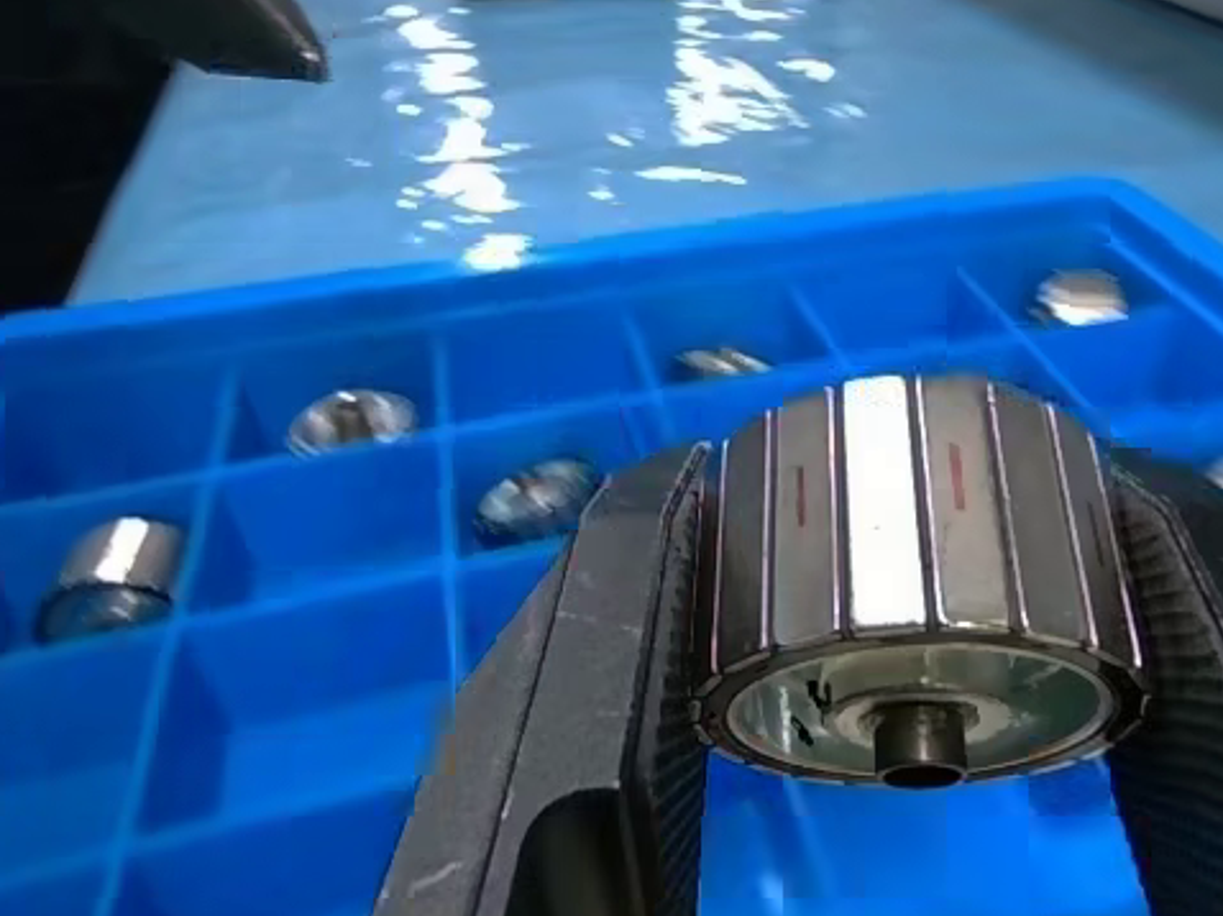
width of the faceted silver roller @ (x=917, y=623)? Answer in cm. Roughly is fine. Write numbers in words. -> three centimetres
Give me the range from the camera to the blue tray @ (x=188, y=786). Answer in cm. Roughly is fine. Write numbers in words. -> eighteen centimetres
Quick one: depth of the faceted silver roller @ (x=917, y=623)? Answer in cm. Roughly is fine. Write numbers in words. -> seven centimetres
